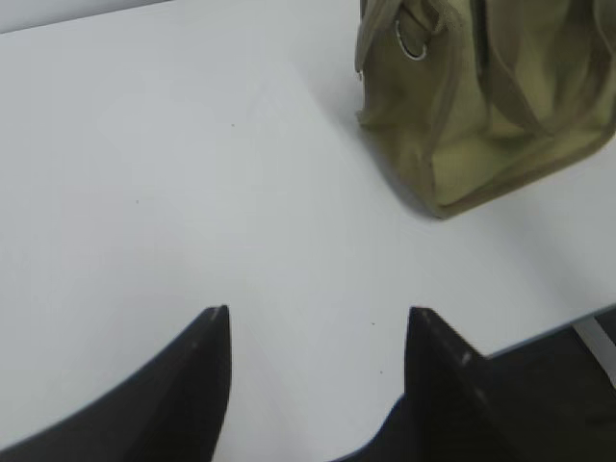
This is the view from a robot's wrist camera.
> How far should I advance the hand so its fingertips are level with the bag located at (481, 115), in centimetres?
Approx. 27.9 cm
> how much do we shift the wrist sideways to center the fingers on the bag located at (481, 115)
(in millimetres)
Right: 133 mm
